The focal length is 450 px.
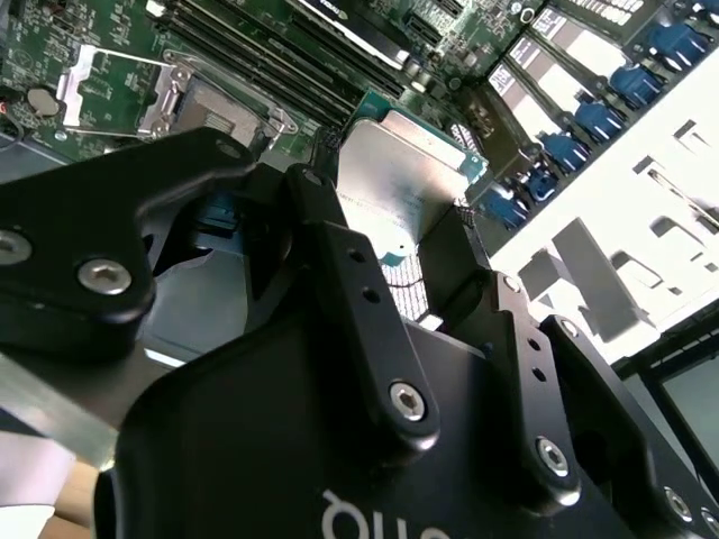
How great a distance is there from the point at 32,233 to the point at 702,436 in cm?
172.5

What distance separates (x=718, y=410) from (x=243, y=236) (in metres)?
1.651

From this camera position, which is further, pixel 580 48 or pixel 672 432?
pixel 672 432

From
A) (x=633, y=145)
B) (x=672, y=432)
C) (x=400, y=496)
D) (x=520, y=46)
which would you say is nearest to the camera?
(x=400, y=496)

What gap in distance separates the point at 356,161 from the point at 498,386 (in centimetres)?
8.5

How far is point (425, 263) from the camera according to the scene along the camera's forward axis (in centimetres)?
16.0

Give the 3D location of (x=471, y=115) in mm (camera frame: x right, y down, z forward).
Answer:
(72, -97, 282)

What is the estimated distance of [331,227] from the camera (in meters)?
0.095

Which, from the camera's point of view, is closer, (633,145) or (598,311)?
(633,145)

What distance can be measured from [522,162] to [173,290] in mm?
258

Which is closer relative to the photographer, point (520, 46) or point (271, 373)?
point (271, 373)

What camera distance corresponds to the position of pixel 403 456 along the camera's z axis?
0.063m

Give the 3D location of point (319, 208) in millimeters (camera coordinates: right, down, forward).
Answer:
(-9, -14, 105)

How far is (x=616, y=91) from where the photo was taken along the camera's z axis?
20.9 cm

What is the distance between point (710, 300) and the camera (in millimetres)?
482

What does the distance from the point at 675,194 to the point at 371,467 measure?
44.1 cm

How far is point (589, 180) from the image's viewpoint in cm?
19.9

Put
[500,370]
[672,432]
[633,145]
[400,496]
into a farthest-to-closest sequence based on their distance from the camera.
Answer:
[672,432]
[633,145]
[500,370]
[400,496]

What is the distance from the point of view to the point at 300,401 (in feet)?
0.224

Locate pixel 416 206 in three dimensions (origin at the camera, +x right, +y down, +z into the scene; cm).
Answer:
(2.1, -2.2, 15.6)

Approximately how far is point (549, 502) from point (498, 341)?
0.039 m

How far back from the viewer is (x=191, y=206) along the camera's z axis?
10.2 cm

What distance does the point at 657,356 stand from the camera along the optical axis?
1.526m
